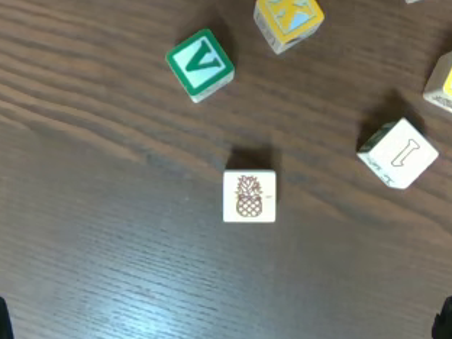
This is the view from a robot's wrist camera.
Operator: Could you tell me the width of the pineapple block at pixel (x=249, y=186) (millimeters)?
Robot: 30 millimetres.
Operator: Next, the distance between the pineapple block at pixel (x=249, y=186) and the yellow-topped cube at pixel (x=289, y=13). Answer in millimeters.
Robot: 102 millimetres.
